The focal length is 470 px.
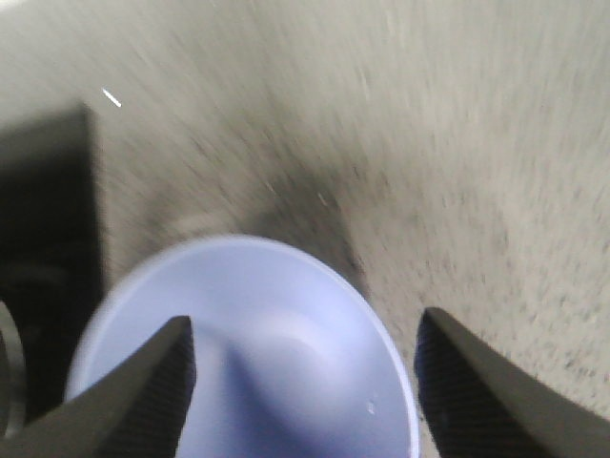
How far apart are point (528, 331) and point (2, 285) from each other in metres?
0.325

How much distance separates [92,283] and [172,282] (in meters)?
0.096

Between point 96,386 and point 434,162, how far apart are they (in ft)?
0.710

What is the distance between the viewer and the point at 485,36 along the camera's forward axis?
10.51 inches

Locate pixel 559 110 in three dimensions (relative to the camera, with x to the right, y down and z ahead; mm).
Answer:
(133, -57, 249)

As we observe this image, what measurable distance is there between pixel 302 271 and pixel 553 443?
0.153m

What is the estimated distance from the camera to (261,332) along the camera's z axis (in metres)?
0.251

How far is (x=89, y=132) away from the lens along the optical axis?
0.323m

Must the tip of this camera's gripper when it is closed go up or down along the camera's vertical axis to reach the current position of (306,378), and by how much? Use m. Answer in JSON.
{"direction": "down", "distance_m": 0.051}

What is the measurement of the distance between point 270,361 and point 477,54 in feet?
0.674

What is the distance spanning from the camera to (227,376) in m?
0.251

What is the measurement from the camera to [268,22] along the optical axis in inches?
12.09

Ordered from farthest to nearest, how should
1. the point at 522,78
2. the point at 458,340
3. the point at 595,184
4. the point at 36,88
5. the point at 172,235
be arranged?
the point at 36,88
the point at 172,235
the point at 522,78
the point at 595,184
the point at 458,340

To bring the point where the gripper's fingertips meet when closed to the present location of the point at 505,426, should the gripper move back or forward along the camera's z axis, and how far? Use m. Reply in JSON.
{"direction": "back", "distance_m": 0.046}

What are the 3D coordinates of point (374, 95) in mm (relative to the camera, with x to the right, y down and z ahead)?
(39, -73, 277)

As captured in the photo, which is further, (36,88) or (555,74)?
(36,88)

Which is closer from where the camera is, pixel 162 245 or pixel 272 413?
pixel 272 413

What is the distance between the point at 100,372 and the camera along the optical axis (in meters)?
0.213

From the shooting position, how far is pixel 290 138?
0.284 meters

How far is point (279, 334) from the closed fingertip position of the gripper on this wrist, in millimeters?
136

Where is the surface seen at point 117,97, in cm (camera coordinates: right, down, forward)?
(-13.3, -8.4, 32.7)

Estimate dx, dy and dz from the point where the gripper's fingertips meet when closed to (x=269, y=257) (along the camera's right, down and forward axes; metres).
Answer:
(-0.018, -0.015, 0.092)

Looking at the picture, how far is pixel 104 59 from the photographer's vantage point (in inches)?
13.25

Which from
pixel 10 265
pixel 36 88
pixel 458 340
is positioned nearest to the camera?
pixel 458 340

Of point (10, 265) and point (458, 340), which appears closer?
point (458, 340)

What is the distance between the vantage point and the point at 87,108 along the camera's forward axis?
33.1 cm

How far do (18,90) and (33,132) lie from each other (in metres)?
0.045
